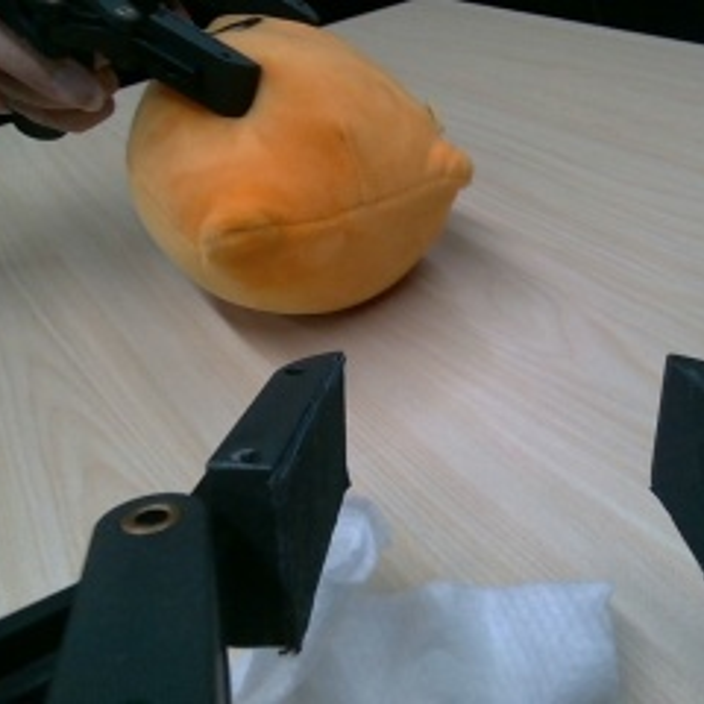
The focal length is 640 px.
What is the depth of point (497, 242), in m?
0.322
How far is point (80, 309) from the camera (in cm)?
31.2
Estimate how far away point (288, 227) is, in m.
0.226
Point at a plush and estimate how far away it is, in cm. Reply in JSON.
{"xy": [294, 198], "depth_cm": 22.6}
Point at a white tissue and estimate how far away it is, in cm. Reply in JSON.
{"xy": [429, 643], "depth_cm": 16.1}
